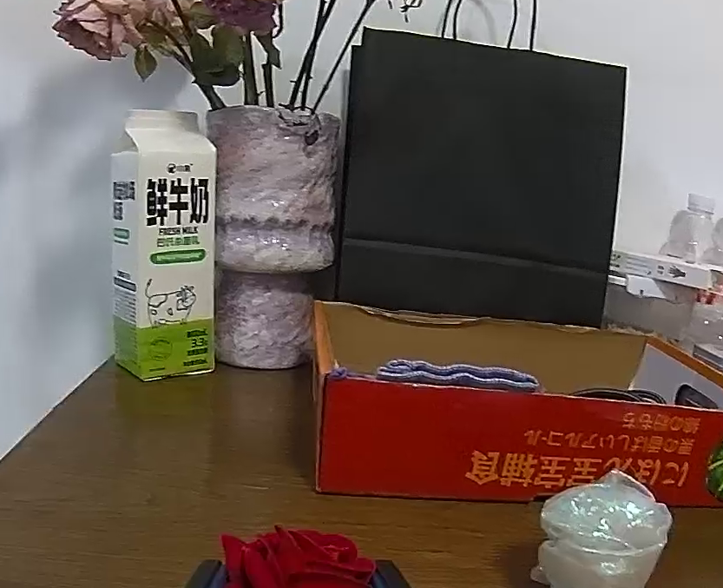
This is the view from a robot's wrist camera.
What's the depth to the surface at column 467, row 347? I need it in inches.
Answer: That's 23.2 inches.
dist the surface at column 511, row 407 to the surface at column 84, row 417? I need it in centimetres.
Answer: That's roughly 30.3 centimetres.
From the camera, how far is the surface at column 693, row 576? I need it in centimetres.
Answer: 30.1 centimetres, roughly.
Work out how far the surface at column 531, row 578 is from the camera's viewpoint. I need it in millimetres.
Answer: Roughly 290 millimetres from the viewpoint.
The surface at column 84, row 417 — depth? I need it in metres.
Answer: Depth: 0.442 metres.
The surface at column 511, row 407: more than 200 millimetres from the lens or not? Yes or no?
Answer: yes
